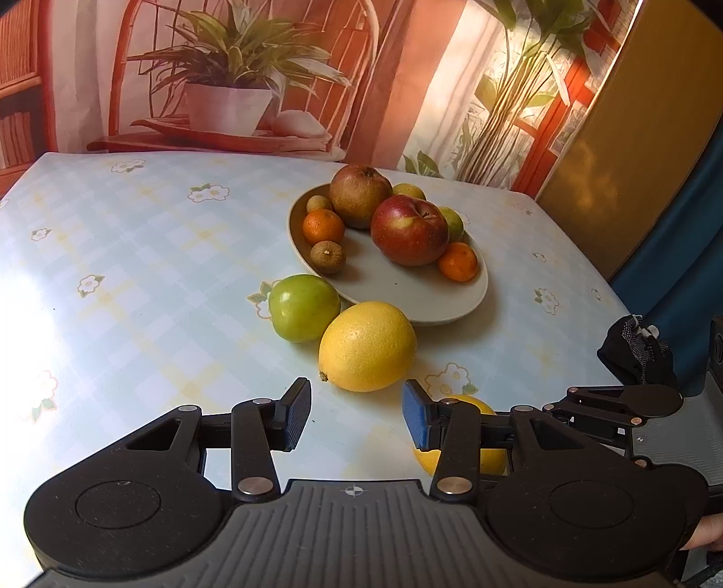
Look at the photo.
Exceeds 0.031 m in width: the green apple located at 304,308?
Yes
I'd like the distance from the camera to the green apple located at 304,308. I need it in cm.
21.0 cm
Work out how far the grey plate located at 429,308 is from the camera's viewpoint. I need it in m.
0.288 m
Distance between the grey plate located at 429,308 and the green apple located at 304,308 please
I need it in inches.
4.9 in
